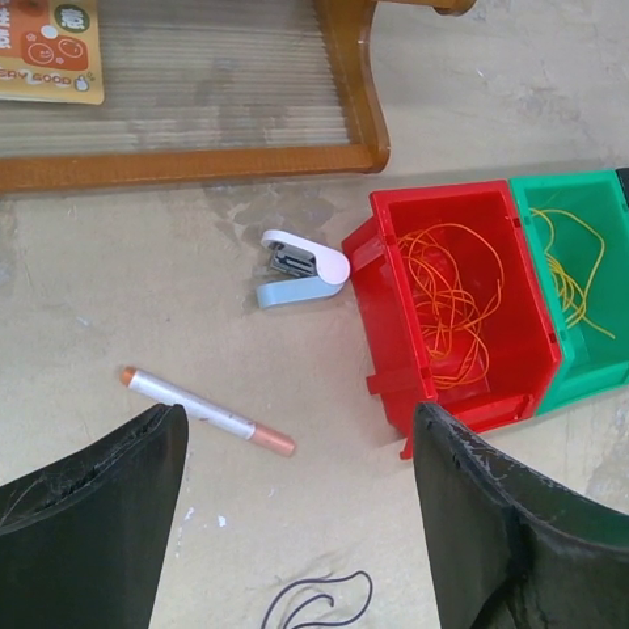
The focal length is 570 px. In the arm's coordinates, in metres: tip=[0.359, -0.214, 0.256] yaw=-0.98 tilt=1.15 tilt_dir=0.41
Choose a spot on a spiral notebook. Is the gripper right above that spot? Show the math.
Spiral notebook: at (25, 45)
Spot straight below the gripper: (170, 456)
Offset right in the image ≈ -0.116 m
Offset up in the image ≈ 0.250 m
Image right, in the arm's axes = (cos(yaw), sin(yaw)) = (cos(-0.98), sin(-0.98)) = (0.557, -0.830)
Image up, in the arm's axes = (-sin(yaw), cos(yaw)) = (0.830, 0.557)
Move = offset right × image right + offset up × image up = -0.116 × (0.557, -0.830) + 0.250 × (0.830, 0.557) = (0.143, 0.236) m
Goal = tip + move = (0.359, -0.214) + (0.143, 0.236) = (0.502, 0.022) m
Length of the move = √(0.143² + 0.236²) = 0.276 m
Lined up (within 0.02 m)? 0.276 ≥ 0.02, so no
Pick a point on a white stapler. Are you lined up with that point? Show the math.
White stapler: at (300, 266)
Spot straight below the gripper: (170, 456)
Offset right in the image ≈ 0.077 m
Offset up in the image ≈ 0.133 m
Image right, in the arm's axes = (cos(yaw), sin(yaw)) = (cos(-0.98), sin(-0.98)) = (0.557, -0.830)
Image up, in the arm's axes = (-sin(yaw), cos(yaw)) = (0.830, 0.557)
Move = offset right × image right + offset up × image up = 0.077 × (0.557, -0.830) + 0.133 × (0.830, 0.557) = (0.153, 0.010) m
Goal = tip + move = (0.359, -0.214) + (0.153, 0.010) = (0.512, -0.204) m
Length of the move = √(0.153² + 0.010²) = 0.153 m
Lined up (within 0.02 m)? 0.153 ≥ 0.02, so no
